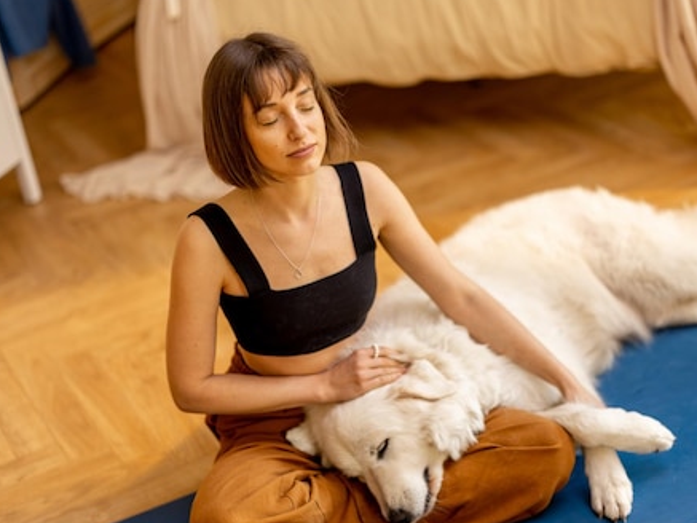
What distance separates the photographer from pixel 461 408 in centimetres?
197

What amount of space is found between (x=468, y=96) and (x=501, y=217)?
56.3 inches

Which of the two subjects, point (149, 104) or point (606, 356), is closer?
point (606, 356)

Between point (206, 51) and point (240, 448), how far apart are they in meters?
1.75

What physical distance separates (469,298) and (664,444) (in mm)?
418

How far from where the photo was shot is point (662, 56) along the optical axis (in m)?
3.20

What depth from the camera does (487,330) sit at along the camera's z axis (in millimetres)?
2120

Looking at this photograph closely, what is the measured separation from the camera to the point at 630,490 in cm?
205

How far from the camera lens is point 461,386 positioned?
2.00 meters

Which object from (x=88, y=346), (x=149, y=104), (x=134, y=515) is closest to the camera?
(x=134, y=515)

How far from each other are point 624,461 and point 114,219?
184cm

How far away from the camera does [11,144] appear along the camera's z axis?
11.5 feet

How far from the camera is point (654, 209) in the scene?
2.84 meters

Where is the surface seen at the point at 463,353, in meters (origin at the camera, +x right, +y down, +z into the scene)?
(0.20, 0.16, 2.07)

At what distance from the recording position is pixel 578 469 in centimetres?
216

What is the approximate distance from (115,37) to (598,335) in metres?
3.09

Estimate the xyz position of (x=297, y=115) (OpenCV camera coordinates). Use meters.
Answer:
(-0.08, -0.22, 1.85)

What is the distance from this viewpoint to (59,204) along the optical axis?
143 inches

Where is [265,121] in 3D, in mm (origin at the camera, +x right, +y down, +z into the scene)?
(-127, -214, 1851)

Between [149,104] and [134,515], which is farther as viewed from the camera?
[149,104]

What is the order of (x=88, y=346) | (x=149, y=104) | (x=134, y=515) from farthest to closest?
(x=149, y=104) → (x=88, y=346) → (x=134, y=515)

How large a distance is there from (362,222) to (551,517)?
605mm

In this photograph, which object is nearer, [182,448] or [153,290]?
[182,448]
